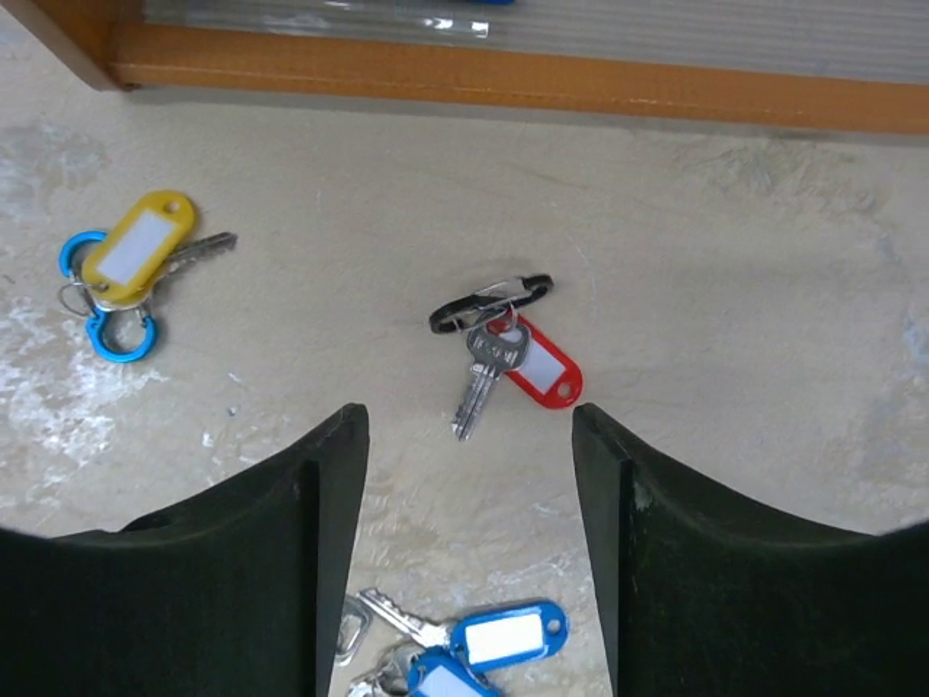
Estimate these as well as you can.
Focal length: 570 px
[request] Depth estimate for the red-tagged key @ 549,376, please. [cm] Digits only.
[reply] 23.4
[request] Need to know how long the yellow-tagged key @ 121,269 is before moving on. [cm] Digits only.
[reply] 4.8
